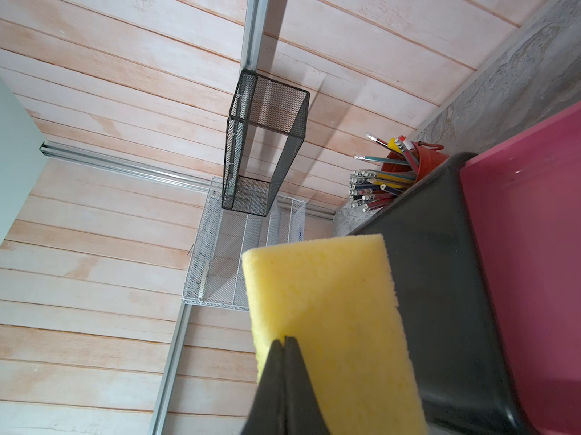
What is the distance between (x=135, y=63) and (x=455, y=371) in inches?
27.29

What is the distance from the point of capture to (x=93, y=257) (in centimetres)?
69.3

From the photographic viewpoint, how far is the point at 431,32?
1.318 ft

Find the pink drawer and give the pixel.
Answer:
(555, 263)

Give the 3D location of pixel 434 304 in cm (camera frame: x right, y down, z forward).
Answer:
(11.1, 6.3, 19.1)

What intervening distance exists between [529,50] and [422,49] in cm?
14.4

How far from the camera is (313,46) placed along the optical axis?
44.7cm

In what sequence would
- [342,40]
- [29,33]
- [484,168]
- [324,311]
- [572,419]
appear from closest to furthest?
[324,311] < [572,419] < [484,168] < [342,40] < [29,33]

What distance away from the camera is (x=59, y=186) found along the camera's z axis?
736 mm

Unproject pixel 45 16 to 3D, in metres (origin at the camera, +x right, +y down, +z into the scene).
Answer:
(-0.467, -0.359, 0.450)

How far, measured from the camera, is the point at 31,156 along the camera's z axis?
696mm

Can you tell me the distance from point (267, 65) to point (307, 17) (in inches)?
4.48

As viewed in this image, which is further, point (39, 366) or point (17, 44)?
point (39, 366)

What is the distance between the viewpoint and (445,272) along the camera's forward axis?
187 mm

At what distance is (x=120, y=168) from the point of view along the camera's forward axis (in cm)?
78.2

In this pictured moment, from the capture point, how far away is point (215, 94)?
1.827 ft

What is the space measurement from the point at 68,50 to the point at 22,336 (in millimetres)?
649

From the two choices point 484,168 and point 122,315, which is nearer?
point 484,168
